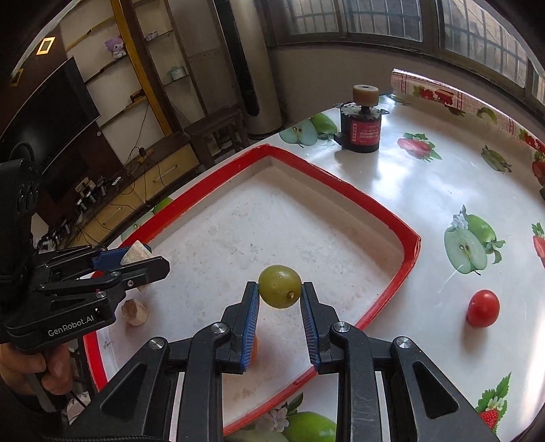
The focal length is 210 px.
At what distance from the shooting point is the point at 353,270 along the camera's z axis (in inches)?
6.35

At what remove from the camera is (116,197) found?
1.26m

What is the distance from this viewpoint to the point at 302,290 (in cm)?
11.2

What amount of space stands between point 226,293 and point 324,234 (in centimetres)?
10.0

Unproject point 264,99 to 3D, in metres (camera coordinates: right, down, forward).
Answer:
(-0.119, -1.177, 1.552)

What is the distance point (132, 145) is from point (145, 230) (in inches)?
75.38

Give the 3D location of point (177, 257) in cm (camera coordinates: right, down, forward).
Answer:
(-10.4, 2.4, 19.9)

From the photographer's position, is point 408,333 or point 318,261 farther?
point 318,261

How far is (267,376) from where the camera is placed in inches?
4.92

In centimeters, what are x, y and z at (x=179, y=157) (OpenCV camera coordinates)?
(-77.2, -60.4, 143.9)

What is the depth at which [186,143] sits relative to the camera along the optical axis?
1412 mm

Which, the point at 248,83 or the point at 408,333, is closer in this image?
the point at 408,333

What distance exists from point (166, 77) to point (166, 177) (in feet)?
3.05

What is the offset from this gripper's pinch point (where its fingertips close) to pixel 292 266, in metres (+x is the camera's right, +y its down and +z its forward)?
(0.011, -0.010, 0.044)

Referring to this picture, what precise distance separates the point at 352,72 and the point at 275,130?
3.114 ft

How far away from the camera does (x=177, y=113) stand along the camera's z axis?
150.3cm

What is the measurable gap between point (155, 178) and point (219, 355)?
1.70 meters

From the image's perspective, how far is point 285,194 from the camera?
0.22 metres

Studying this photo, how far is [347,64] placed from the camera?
103.5 cm

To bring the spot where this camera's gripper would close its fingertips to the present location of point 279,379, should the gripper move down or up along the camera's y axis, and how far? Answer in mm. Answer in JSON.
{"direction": "down", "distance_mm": 66}

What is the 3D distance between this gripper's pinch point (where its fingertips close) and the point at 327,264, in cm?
5.7

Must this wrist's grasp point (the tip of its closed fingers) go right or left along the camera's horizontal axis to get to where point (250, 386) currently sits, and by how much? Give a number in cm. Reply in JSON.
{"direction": "left", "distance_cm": 2.1}

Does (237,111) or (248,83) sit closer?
(237,111)

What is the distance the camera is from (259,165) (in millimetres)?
250

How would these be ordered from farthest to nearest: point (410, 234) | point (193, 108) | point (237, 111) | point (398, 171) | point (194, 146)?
1. point (193, 108)
2. point (194, 146)
3. point (237, 111)
4. point (398, 171)
5. point (410, 234)

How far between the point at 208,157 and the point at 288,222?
1307 mm

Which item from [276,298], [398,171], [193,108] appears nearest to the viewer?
[276,298]
